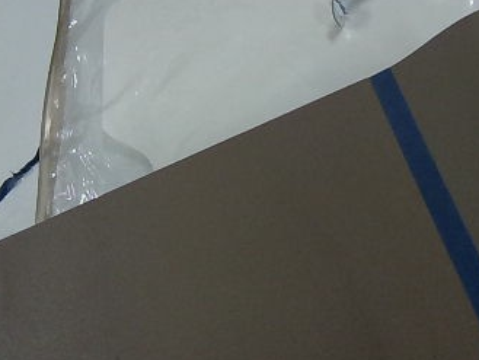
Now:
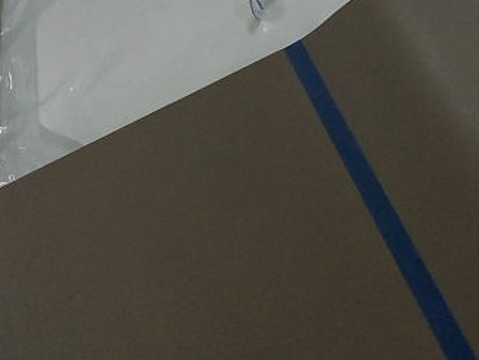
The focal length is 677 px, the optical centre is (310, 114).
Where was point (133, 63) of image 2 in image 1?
[202, 67]
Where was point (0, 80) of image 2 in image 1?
[65, 79]
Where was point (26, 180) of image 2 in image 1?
[76, 211]
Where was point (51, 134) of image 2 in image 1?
[114, 143]
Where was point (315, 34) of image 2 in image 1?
[406, 62]
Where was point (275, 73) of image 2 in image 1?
[359, 105]
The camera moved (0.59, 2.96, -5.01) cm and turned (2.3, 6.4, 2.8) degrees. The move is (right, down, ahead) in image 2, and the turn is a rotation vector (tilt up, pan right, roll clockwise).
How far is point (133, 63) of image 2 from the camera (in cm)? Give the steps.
Match in image 1: (202, 67)
Lens distortion: small
With the camera's turn undone = (202, 67) rotated by (-2.3, -6.4, -2.8) degrees = (121, 101)
Disparity in y = 101 - 63 = 38 px
Pixels from centre = 101 - 114 = -13 px
Depth = (focal length * move down - pixels from centre * move ahead) / disparity = (677 * 2.96 - (-13) * (-5.01)) / 38 = (2003.92 - 65.13) / 38 = 1938.79 / 38 = 51.0 cm
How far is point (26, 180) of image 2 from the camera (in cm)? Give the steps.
Match in image 1: (76, 211)
Lens distortion: small
With the camera's turn undone = (76, 211) rotated by (-2.3, -6.4, -2.8) degrees = (-8, 258)
Disparity in y = 258 - 180 = 78 px
Pixels from centre = 258 - 114 = 144 px
Depth = (focal length * move down - pixels from centre * move ahead) / disparity = (677 * 2.96 - 144 * (-5.01)) / 78 = (2003.92 - (-721.44)) / 78 = 2725.36 / 78 = 34.9 cm
